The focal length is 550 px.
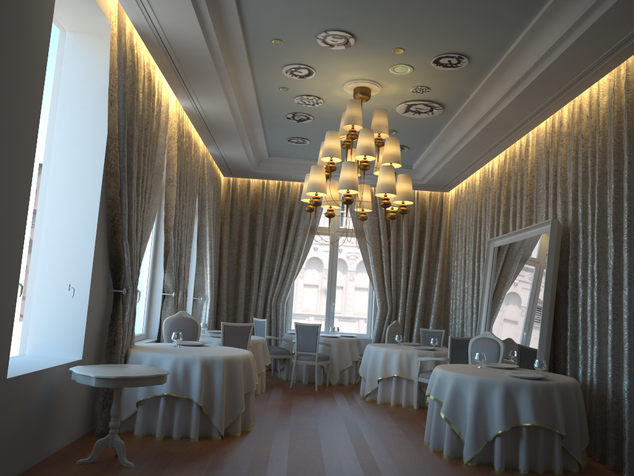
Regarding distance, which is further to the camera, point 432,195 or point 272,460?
point 432,195

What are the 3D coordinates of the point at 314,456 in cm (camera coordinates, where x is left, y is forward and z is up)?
(3, 522, -207)

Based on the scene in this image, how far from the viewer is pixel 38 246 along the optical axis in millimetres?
5387

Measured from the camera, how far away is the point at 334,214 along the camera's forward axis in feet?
24.7

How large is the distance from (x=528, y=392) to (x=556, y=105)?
360 centimetres

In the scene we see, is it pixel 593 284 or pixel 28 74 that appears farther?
pixel 593 284

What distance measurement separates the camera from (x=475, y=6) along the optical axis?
5197 millimetres

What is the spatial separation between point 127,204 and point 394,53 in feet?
11.1

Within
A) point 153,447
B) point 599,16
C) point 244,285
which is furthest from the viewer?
point 244,285

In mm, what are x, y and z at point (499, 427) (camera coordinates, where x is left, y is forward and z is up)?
(-1717, 5152, -1781)

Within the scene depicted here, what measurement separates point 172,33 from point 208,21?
434 millimetres

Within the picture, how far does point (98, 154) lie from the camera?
5.52m

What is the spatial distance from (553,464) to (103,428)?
436cm

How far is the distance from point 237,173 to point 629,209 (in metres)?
7.82

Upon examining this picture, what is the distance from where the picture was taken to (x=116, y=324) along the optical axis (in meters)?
5.77

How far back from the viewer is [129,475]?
435 cm

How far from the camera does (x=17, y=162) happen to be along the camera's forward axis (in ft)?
12.7

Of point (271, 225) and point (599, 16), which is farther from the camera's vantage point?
point (271, 225)

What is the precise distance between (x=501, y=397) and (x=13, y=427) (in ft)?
13.7

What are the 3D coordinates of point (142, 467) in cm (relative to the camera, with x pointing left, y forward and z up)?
(145, 457, -190)

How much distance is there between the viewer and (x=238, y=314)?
1156cm

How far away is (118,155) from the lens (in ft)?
18.1

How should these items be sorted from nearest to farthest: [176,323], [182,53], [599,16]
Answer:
1. [599,16]
2. [182,53]
3. [176,323]
